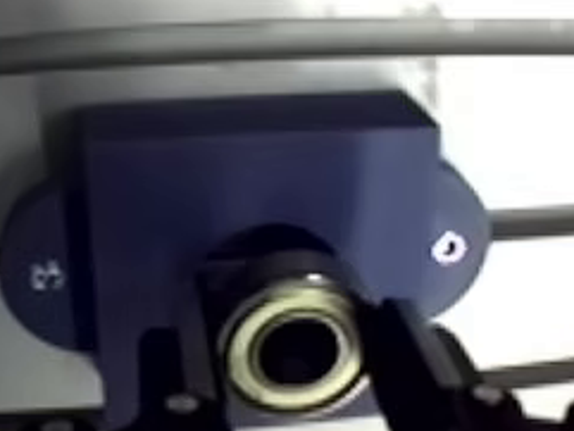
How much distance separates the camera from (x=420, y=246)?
203mm

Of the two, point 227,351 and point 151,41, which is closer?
point 227,351

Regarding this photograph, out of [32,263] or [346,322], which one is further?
[32,263]

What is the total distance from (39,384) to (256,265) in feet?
0.267

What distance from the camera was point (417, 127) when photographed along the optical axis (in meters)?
0.192

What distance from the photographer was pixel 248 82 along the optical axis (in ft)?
0.666

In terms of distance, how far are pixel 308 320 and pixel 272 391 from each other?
0.051 ft

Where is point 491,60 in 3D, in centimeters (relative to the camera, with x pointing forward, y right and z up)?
(21.4, 5.0, 3.7)

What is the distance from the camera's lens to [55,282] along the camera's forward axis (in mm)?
204

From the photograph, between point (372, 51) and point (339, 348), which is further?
point (372, 51)

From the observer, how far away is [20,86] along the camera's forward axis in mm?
193

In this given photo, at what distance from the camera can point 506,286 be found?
0.799ft

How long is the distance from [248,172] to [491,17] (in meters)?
0.074

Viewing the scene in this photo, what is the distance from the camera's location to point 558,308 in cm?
25.0

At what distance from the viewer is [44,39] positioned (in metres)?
0.194

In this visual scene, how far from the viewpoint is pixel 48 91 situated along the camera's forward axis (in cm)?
19.5

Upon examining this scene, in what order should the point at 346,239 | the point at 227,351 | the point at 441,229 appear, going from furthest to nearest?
the point at 441,229 > the point at 346,239 > the point at 227,351

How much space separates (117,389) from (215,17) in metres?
0.085

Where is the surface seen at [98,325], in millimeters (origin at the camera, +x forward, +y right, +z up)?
(195, -41, -24)

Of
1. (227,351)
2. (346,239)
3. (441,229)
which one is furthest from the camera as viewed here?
(441,229)

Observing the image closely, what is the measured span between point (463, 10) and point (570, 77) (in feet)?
0.115

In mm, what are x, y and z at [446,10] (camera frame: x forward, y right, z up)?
(206, 38, 47)

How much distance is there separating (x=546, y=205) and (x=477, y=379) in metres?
0.092
